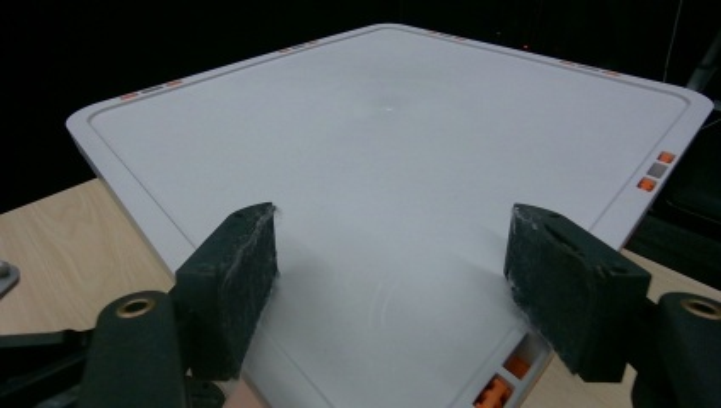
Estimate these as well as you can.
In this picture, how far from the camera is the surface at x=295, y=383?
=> Depth: 77 mm.
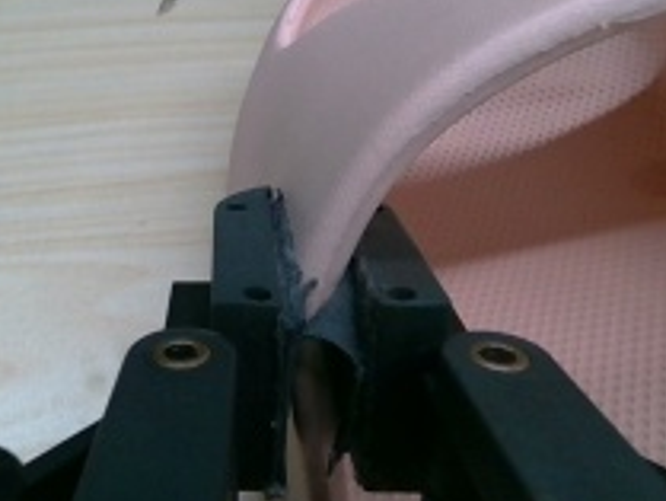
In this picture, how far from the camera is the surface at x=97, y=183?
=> Depth: 176 mm.
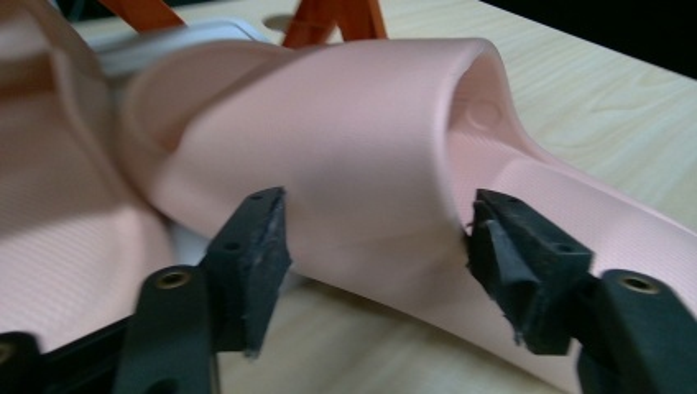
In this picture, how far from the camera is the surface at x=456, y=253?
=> Depth: 99 mm.
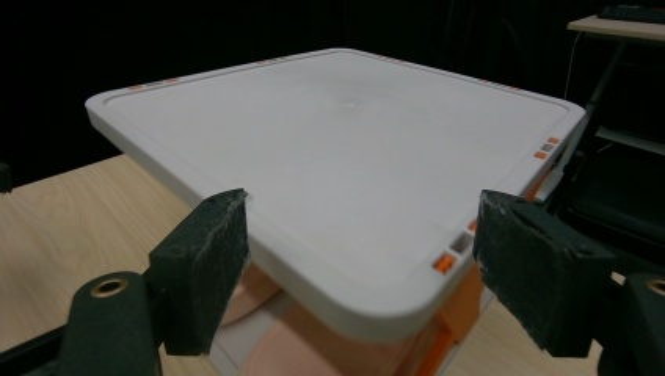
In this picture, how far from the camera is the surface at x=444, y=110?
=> Depth: 235 mm.
